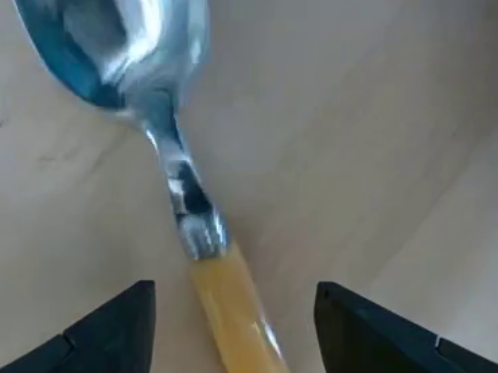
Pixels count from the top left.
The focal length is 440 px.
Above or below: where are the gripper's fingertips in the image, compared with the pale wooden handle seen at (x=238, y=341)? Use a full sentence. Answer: The gripper's fingertips appear above the pale wooden handle seen at (x=238, y=341) in the image.
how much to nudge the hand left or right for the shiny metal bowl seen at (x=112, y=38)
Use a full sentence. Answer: The lateral move that lines the hand up with the shiny metal bowl seen at (x=112, y=38) is 0.03 m left.
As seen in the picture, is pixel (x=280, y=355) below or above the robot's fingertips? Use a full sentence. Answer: In the picture, pixel (x=280, y=355) is below the robot's fingertips.
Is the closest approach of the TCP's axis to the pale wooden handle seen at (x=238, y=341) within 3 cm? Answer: Yes.
